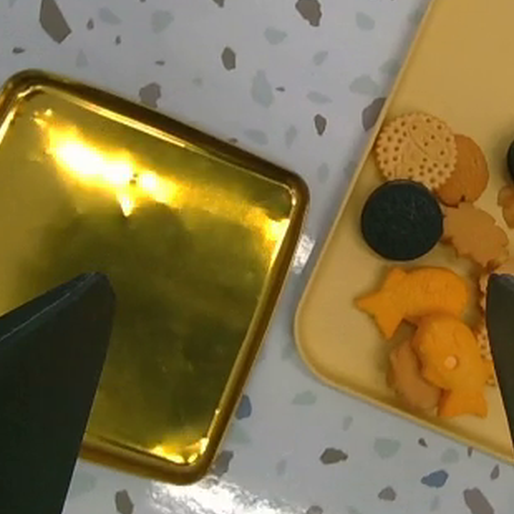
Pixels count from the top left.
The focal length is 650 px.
The orange fish-shaped cookie located at [423, 290] is the target; the vertical direction the round lattice biscuit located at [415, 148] needs to travel in the image is down.
The translation of the round lattice biscuit located at [415, 148] that puts it where the black cookie located at [400, 224] is, in camera coordinates, is 1.0 cm left, 4.3 cm down and 1.4 cm back.
